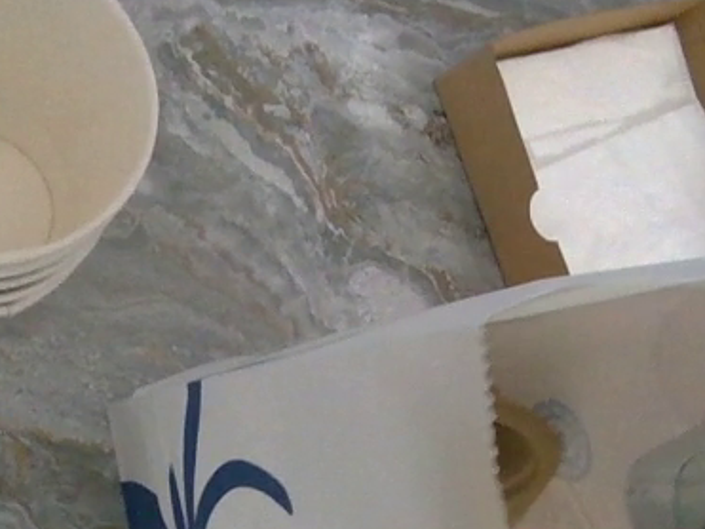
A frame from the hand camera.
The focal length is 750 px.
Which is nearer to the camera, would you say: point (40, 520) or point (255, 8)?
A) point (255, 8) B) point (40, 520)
B
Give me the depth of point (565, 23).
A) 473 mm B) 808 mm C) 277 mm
A
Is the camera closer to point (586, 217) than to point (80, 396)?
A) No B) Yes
A
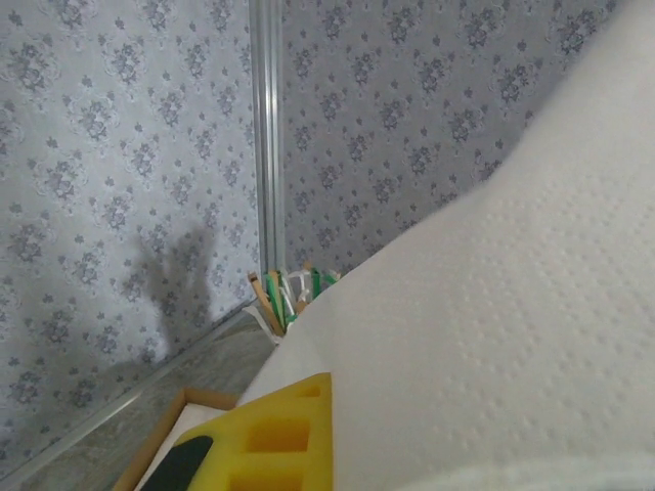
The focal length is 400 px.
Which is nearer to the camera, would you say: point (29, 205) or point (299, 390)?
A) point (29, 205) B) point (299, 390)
B
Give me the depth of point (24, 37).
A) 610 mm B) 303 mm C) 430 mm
C
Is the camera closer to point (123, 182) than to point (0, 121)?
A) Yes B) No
B
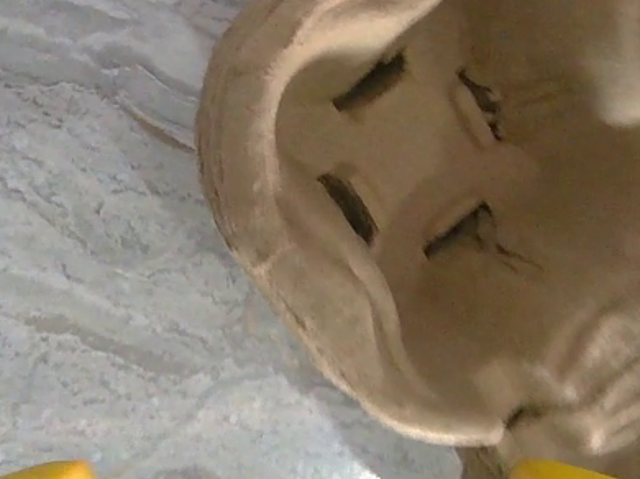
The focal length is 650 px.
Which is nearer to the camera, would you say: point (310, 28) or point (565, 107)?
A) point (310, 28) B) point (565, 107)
A
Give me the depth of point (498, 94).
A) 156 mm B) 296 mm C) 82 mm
A
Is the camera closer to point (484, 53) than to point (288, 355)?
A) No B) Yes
B
